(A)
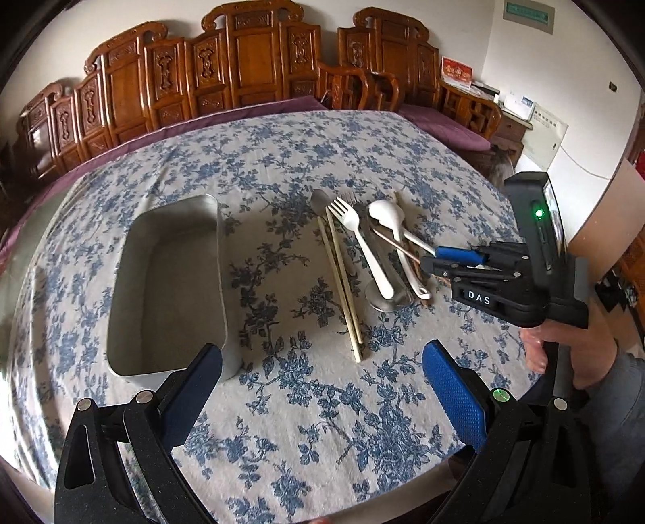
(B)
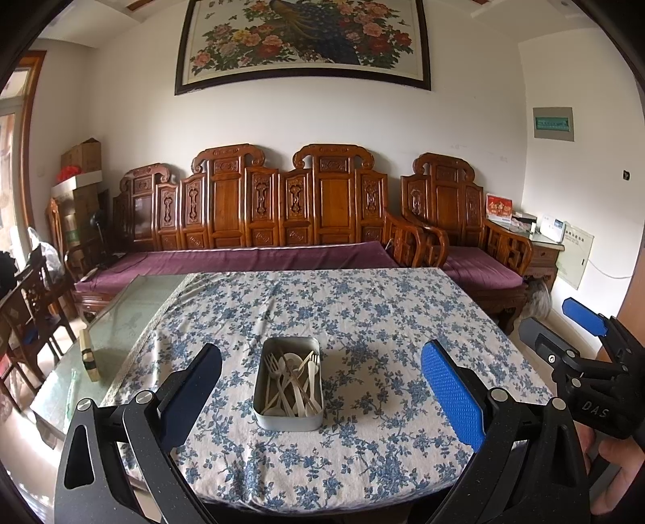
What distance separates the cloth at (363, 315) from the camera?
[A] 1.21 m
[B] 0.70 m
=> [B] 0.70 m
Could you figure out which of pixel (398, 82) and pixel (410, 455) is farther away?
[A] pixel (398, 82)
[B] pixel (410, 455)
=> [A] pixel (398, 82)
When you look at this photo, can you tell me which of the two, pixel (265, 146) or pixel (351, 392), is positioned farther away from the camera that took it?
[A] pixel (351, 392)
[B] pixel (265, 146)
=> [B] pixel (265, 146)
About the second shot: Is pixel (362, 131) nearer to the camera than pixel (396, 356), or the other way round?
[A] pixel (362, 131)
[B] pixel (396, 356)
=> [B] pixel (396, 356)
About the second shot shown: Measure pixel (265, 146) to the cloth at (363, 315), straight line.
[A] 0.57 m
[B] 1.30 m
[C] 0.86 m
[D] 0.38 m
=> [B] 1.30 m
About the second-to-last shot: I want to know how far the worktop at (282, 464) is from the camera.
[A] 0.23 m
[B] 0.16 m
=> [B] 0.16 m
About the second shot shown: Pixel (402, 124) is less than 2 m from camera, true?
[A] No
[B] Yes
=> [B] Yes
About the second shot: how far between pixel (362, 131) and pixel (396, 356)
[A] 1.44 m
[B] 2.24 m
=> [A] 1.44 m
